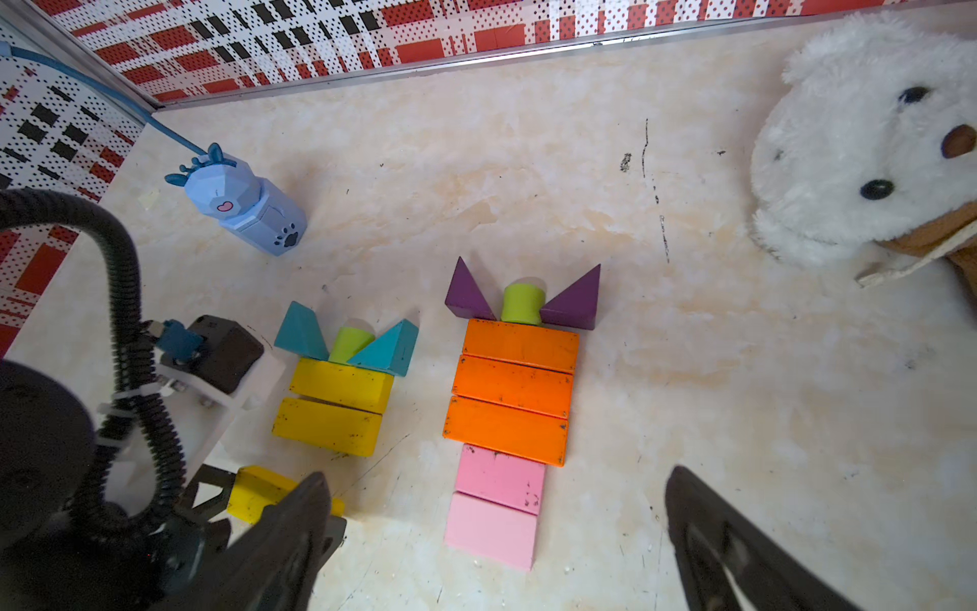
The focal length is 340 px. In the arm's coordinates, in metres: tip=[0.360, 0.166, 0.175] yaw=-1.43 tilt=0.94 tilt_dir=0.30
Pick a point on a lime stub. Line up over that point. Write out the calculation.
Lime stub: at (350, 343)
Going straight down, the gripper lands at: (540, 489)
Error right in the picture ~ -0.160 m
Error up in the picture ~ 0.104 m
Picture right, in the arm's axes = (cos(yaw), sin(yaw)) = (cos(-1.43), sin(-1.43)) = (0.140, -0.990)
Picture up, in the arm's axes = (-sin(yaw), cos(yaw)) = (0.990, 0.140)
Move = error right * picture right + error up * picture up = -0.160 * (0.140, -0.990) + 0.104 * (0.990, 0.140) = (0.081, 0.173) m
New position = tip + move = (0.360, 0.166) + (0.081, 0.173) = (0.441, 0.339) m
Distance to move = sqrt(0.081**2 + 0.173**2) = 0.191 m
Lined up already (within 0.02 m)? 0.191 >= 0.02, so no
